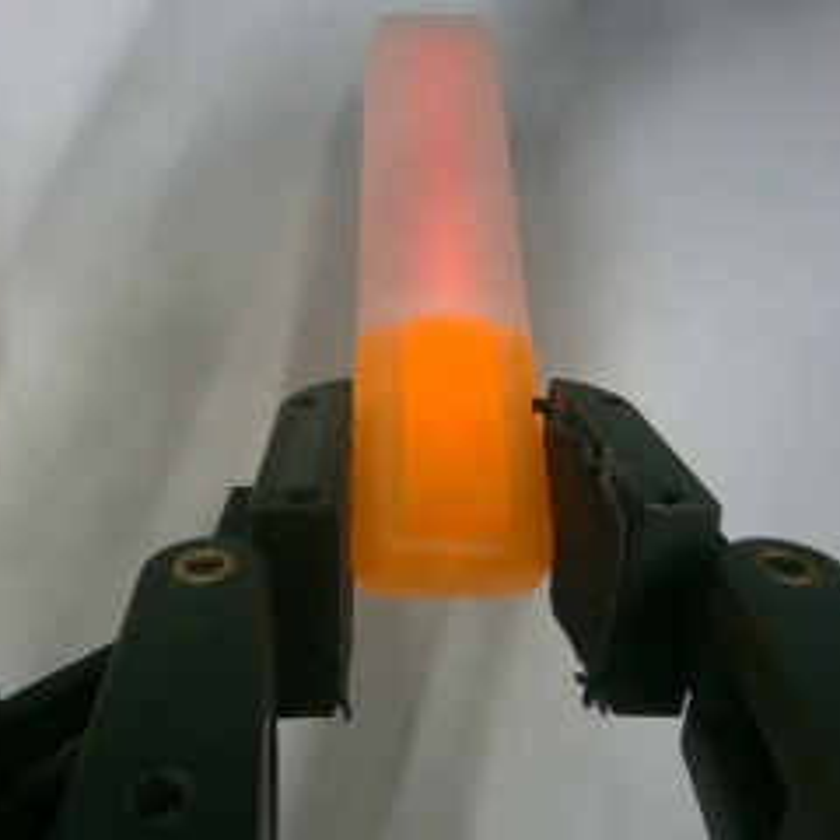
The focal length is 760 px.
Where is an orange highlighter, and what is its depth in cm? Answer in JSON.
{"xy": [453, 533], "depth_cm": 8.1}
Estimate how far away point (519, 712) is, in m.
0.141
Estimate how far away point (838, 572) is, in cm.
6.9
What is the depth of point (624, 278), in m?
0.173
